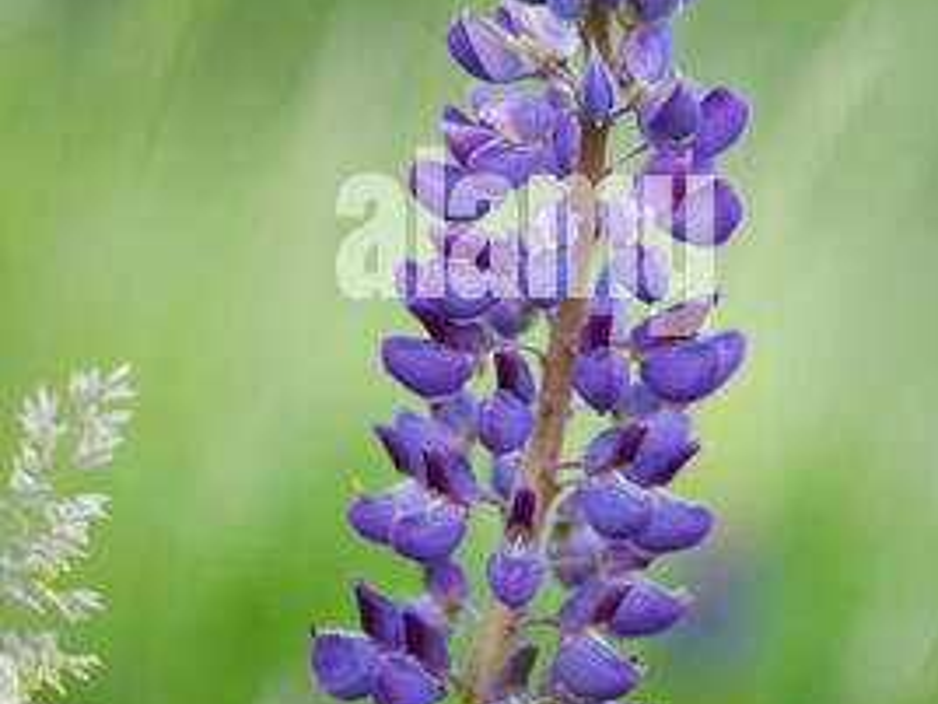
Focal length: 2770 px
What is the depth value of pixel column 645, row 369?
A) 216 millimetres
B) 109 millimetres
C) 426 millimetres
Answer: C
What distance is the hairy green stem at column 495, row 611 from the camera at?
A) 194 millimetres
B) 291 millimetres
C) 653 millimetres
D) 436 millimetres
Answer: D
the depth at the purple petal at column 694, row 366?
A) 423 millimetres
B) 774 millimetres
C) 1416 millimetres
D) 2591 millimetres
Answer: A
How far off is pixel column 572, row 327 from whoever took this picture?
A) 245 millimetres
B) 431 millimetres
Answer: B
